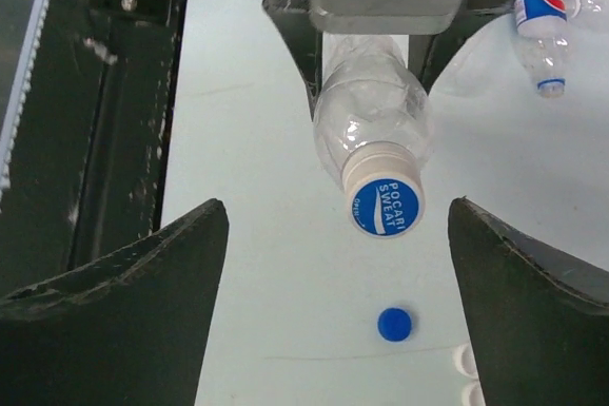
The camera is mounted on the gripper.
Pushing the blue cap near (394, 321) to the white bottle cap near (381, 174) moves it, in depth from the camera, closer
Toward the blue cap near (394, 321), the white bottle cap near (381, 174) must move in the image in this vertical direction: down.
